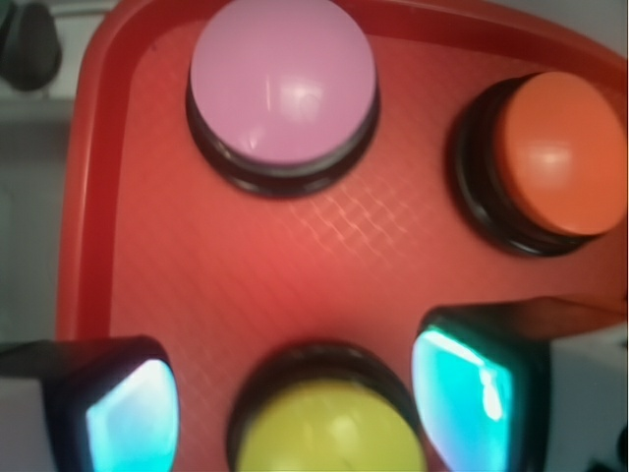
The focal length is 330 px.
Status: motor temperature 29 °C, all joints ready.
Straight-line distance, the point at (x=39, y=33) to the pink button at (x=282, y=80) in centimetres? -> 12.9
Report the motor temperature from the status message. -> The motor temperature is 29 °C.
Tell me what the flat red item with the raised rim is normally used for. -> It looks like a tray, which is normally used for carrying or holding things.
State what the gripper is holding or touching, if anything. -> The gripper doesn't appear to be holding anything.
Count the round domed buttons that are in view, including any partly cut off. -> Three buttons
